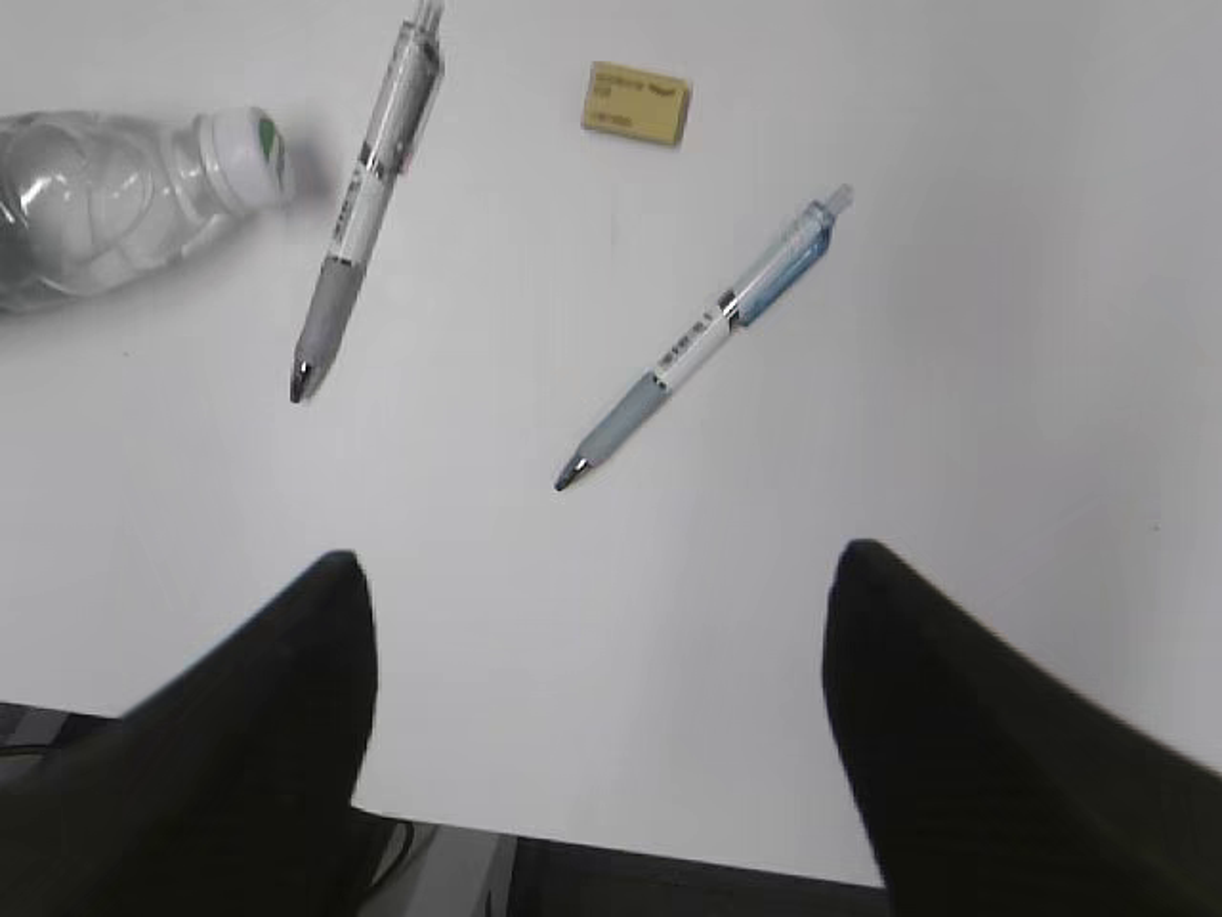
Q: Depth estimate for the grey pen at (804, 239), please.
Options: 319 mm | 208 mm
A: 319 mm
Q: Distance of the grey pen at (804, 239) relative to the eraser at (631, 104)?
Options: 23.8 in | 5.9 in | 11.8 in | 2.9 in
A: 2.9 in
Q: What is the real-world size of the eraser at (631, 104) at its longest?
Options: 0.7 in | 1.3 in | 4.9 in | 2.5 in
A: 1.3 in
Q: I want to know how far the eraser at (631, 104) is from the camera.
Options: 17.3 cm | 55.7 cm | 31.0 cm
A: 31.0 cm
